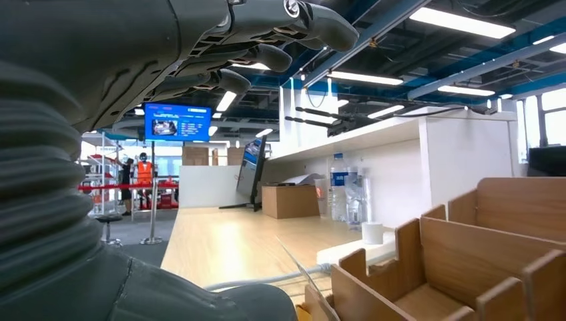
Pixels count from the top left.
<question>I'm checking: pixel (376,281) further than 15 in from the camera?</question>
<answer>No.</answer>
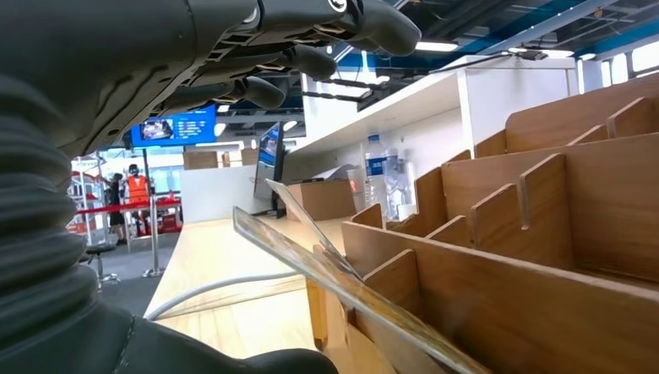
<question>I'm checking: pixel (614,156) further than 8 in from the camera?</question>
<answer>No.</answer>
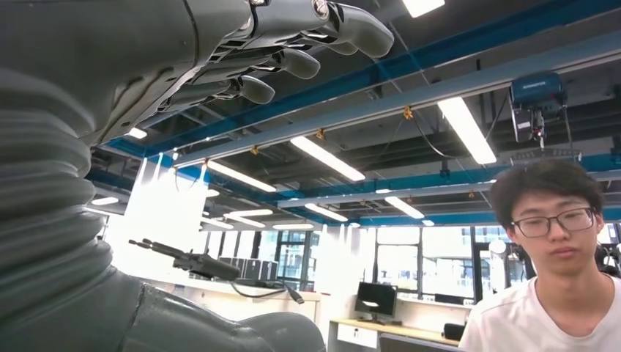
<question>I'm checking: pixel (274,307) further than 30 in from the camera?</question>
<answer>No.</answer>
